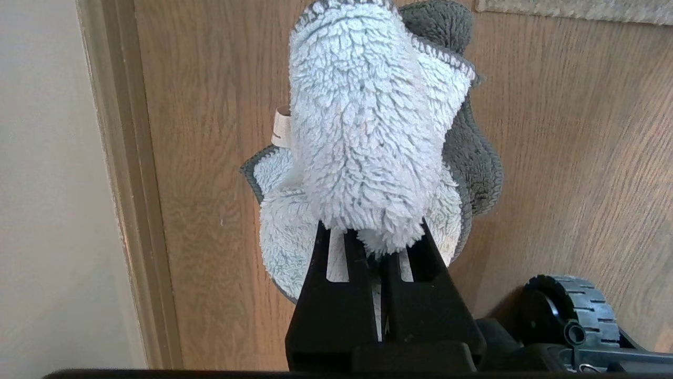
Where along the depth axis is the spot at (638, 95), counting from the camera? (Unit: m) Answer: In camera coordinates, the spot at (638, 95) has a depth of 0.43 m.
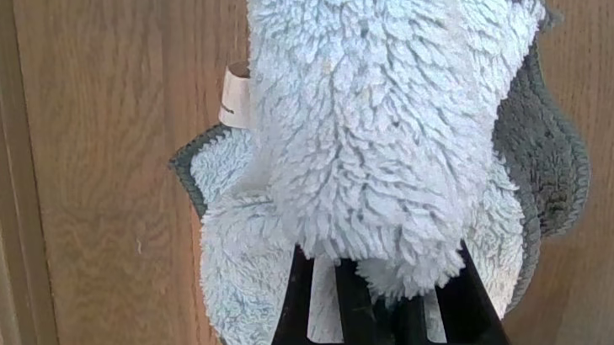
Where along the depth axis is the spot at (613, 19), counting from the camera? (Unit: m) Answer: In camera coordinates, the spot at (613, 19) has a depth of 0.43 m.
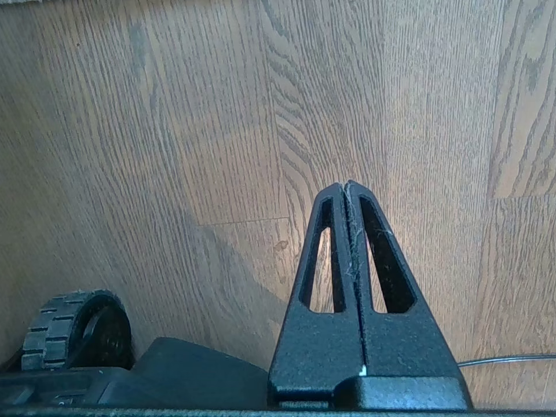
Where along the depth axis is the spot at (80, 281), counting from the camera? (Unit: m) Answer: In camera coordinates, the spot at (80, 281) has a depth of 0.54 m.
